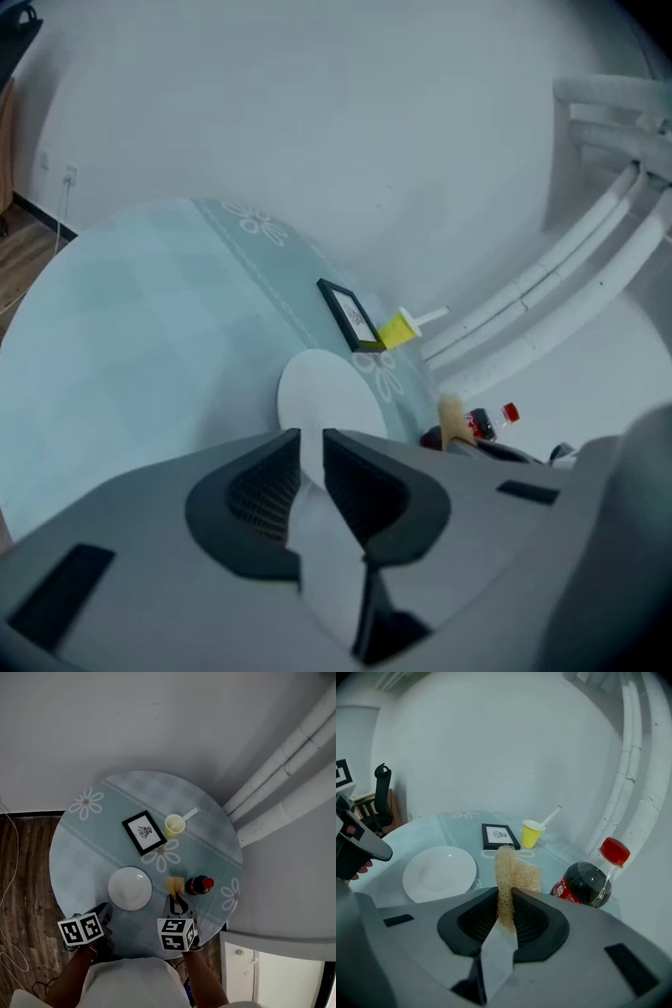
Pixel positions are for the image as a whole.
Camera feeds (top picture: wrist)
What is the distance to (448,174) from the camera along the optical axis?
22.08 inches

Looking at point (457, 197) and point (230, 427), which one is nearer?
point (230, 427)

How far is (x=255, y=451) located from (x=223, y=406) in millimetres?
68

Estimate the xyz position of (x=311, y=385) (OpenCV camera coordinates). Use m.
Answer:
(-0.024, 0.050, 0.196)

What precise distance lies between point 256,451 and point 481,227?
1041 millimetres

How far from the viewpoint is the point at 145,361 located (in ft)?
0.31

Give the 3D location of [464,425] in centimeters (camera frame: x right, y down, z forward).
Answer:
(16.0, 11.0, 21.7)

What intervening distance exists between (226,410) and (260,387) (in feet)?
0.12

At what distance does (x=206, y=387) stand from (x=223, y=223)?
10.63 inches

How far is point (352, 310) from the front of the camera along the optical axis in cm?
39.1

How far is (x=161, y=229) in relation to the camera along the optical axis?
0.515 feet

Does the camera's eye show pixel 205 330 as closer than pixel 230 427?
No

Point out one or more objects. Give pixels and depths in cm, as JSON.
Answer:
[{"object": "plate", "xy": [329, 393], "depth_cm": 21.1}]

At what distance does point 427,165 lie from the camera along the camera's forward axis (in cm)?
54.0

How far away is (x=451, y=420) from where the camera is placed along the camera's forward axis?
0.22m

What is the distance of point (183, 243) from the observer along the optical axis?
0.18 m

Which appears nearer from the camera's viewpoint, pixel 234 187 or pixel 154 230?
pixel 154 230

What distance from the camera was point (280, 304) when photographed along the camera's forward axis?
0.802ft
